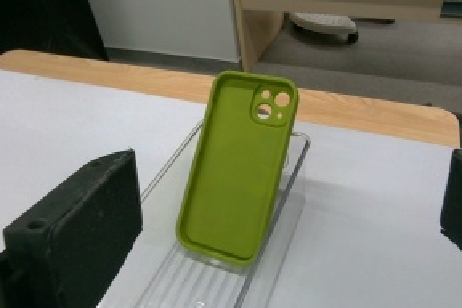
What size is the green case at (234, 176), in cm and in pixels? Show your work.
Real span ≈ 15.4 cm
Opposite edges: (214, 258), (260, 76)
Span in pixels = √((260 − 214)² + (258 − 76)²) = 188 px
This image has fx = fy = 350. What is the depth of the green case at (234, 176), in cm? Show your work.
Distance from the camera = focal length × real span / span in pixels = 350 × 15.4 / 188 = 28.7 cm
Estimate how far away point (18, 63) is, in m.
0.637
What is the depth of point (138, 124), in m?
0.432
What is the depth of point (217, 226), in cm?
28.5
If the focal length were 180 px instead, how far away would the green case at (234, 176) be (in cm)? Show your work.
Distance from the camera = focal length × real span / span in pixels = 180 × 15.4 / 188 = 14.7 cm
